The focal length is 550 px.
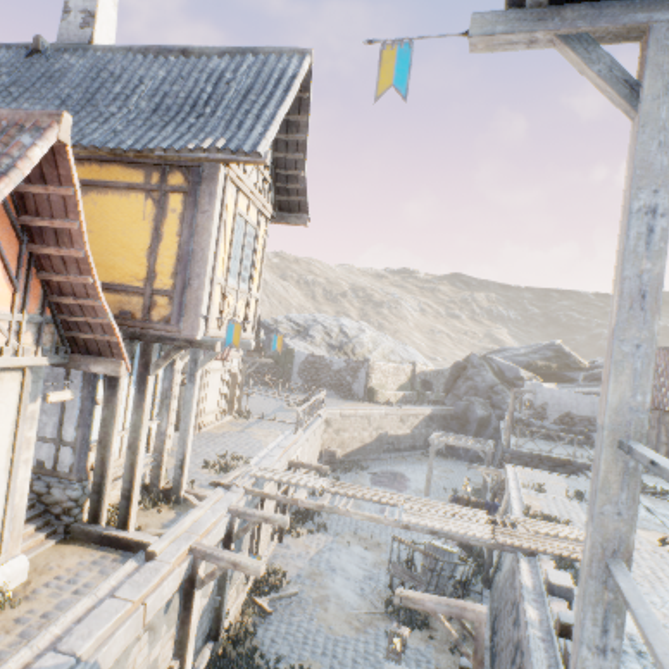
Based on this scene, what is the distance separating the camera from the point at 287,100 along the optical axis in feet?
32.8

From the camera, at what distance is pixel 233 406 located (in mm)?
25557

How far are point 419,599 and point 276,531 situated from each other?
36.3 feet

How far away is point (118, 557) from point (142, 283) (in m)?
4.79

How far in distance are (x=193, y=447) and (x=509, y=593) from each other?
33.7 ft

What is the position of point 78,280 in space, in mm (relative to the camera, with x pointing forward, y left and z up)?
(7187, 3534, 751)

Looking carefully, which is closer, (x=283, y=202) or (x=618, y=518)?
(x=618, y=518)

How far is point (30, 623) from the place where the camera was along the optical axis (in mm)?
6973

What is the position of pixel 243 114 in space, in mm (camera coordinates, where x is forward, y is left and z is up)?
(9737, 1676, 3982)

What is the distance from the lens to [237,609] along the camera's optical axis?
47.6ft

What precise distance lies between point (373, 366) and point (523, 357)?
15.5 m

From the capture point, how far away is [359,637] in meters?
14.6

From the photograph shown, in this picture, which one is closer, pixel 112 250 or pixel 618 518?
pixel 618 518

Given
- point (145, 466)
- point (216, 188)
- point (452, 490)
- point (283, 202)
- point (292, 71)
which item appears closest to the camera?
point (216, 188)

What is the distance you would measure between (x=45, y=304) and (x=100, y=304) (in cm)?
82

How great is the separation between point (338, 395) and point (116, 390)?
3235 cm

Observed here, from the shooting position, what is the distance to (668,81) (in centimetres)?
406

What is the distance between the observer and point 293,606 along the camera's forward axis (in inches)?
614

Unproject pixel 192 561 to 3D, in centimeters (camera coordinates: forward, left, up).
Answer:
(1000, 266, -416)

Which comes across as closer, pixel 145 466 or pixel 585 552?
pixel 585 552

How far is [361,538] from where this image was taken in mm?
21920

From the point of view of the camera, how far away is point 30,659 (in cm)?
625

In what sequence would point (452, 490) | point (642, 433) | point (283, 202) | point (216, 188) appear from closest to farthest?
point (642, 433), point (216, 188), point (283, 202), point (452, 490)
